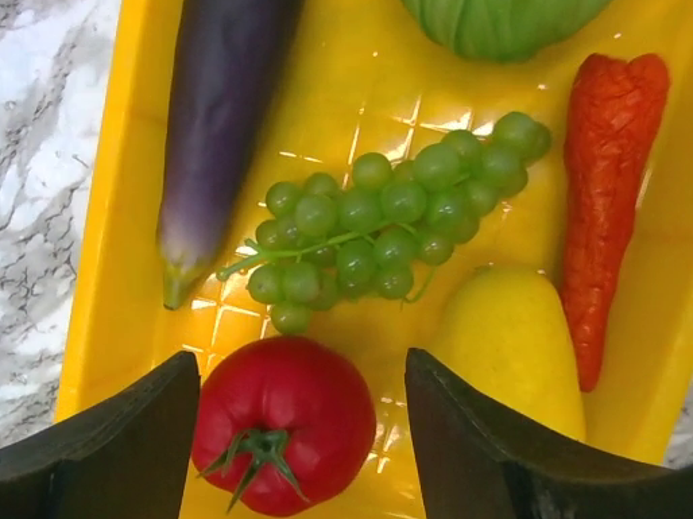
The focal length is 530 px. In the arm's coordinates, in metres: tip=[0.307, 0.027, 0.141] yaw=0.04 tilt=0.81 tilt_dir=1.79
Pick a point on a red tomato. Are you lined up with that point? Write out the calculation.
Red tomato: pixel (286, 411)
Where the gripper would land if it went straight down: (355, 312)
Gap right in the image ≈ -0.020 m
Gap up in the image ≈ -0.032 m
Image right, in the arm's axes = (cos(yaw), sin(yaw)) = (cos(0.04), sin(0.04)) = (0.999, 0.040)
Image up, in the arm's axes = (-sin(yaw), cos(yaw)) = (-0.040, 0.999)
Move = gap right · image right + gap up · image up = -0.020 · (0.999, 0.040) + (-0.032) · (-0.040, 0.999) = (-0.019, -0.033) m
Target = tip + move = (0.307, 0.027) + (-0.019, -0.033) = (0.288, -0.006) m
Distance to move = √((-0.019)² + (-0.033)²) = 0.038 m
Lined up (within 0.02 m)? 0.038 ≥ 0.02, so no
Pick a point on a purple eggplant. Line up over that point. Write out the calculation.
Purple eggplant: pixel (242, 10)
Where the gripper would land if it went straight down: (355, 312)
Gap right in the image ≈ -0.040 m
Gap up in the image ≈ 0.132 m
Image right, in the arm's axes = (cos(yaw), sin(yaw)) = (cos(0.04), sin(0.04)) = (0.999, 0.040)
Image up, in the arm's axes = (-sin(yaw), cos(yaw)) = (-0.040, 0.999)
Move = gap right · image right + gap up · image up = -0.040 · (0.999, 0.040) + 0.132 · (-0.040, 0.999) = (-0.045, 0.130) m
Target = tip + move = (0.307, 0.027) + (-0.045, 0.130) = (0.262, 0.157) m
Distance to move = √((-0.045)² + 0.130²) = 0.138 m
Already lined up (within 0.02 m)? 0.138 ≥ 0.02, so no
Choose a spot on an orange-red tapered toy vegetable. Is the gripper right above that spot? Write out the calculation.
Orange-red tapered toy vegetable: pixel (619, 95)
Where the gripper would land if it went straight down: (355, 312)
Gap right in the image ≈ 0.110 m
Gap up in the image ≈ 0.091 m
Image right, in the arm's axes = (cos(yaw), sin(yaw)) = (cos(0.04), sin(0.04)) = (0.999, 0.040)
Image up, in the arm's axes = (-sin(yaw), cos(yaw)) = (-0.040, 0.999)
Move = gap right · image right + gap up · image up = 0.110 · (0.999, 0.040) + 0.091 · (-0.040, 0.999) = (0.106, 0.095) m
Target = tip + move = (0.307, 0.027) + (0.106, 0.095) = (0.413, 0.122) m
Distance to move = √(0.106² + 0.095²) = 0.142 m
Lined up (within 0.02 m)? 0.142 ≥ 0.02, so no
